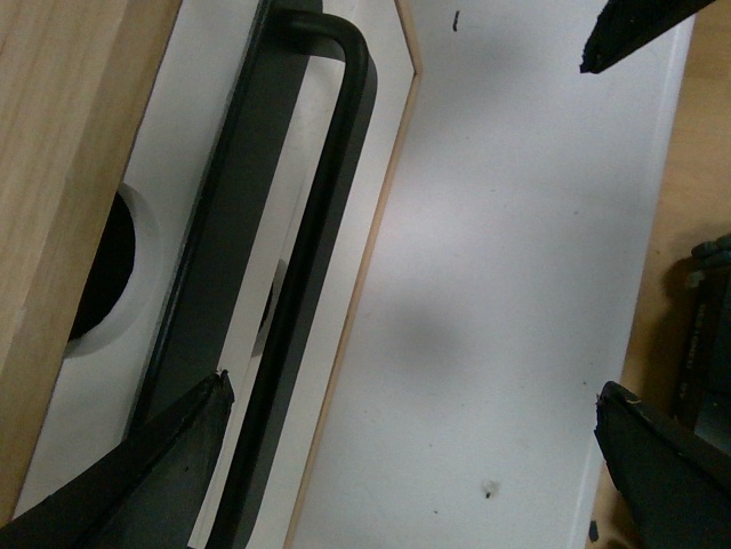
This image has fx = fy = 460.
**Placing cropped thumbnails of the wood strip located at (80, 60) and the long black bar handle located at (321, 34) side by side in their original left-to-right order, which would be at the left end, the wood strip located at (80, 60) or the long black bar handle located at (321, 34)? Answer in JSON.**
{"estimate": "the wood strip"}

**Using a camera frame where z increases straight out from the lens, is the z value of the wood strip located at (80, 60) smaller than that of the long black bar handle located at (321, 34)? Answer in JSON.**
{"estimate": "yes"}

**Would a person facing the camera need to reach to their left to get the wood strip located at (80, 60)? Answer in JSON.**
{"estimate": "no"}

